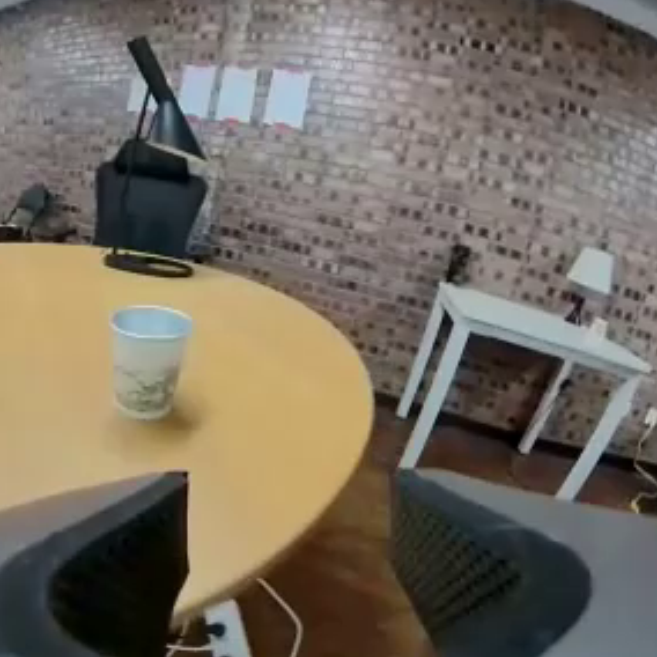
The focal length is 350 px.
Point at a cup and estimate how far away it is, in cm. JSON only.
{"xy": [149, 345], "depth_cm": 26.8}
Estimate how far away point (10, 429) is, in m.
0.23
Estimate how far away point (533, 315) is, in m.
1.37
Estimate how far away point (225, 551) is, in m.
0.18
